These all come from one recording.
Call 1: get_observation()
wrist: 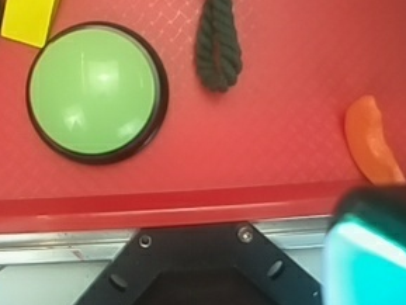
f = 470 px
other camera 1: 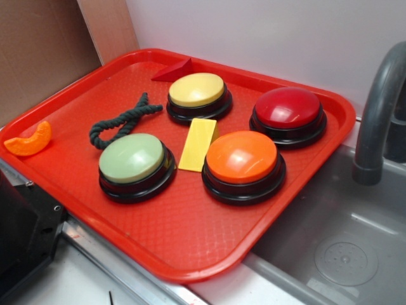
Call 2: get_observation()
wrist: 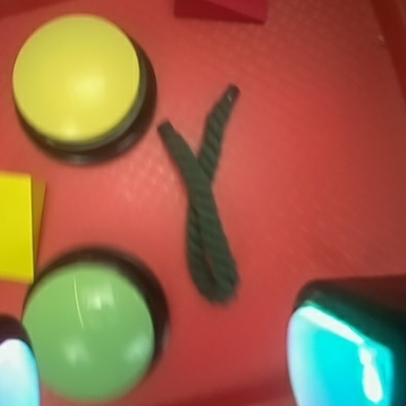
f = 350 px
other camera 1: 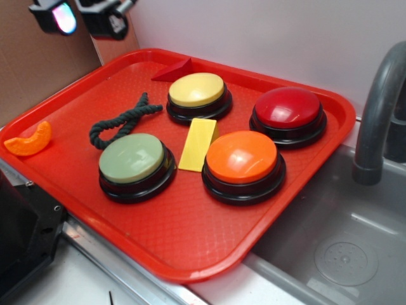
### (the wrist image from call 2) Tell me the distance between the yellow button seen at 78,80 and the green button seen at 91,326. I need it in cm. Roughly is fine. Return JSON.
{"answer_cm": 13}

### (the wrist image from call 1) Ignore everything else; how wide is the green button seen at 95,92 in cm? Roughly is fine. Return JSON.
{"answer_cm": 8}

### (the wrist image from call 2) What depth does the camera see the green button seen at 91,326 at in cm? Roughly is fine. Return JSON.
{"answer_cm": 18}

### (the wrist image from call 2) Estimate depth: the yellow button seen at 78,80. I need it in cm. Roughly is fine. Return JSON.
{"answer_cm": 19}

